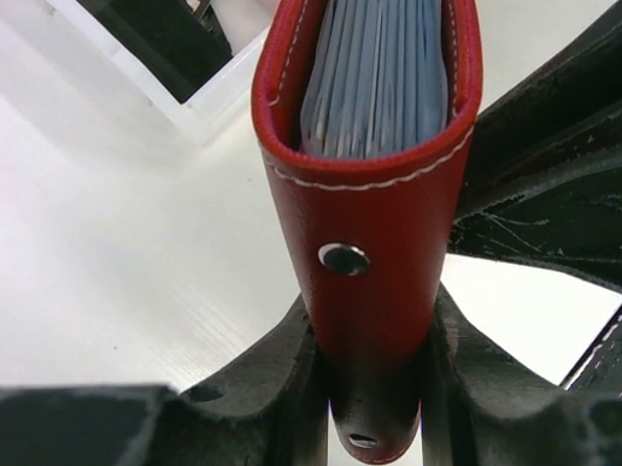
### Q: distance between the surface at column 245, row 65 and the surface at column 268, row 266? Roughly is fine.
I'd say 13cm.

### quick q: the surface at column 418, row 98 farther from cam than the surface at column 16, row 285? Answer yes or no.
no

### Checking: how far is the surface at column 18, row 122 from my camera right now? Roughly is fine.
Looks like 37cm.

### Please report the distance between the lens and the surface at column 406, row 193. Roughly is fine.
Maybe 6cm.

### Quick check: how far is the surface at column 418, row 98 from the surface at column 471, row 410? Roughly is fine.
Estimated: 4cm.

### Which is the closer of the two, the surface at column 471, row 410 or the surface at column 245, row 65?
The surface at column 471, row 410, it seems.

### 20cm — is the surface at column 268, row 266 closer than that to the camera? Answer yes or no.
no

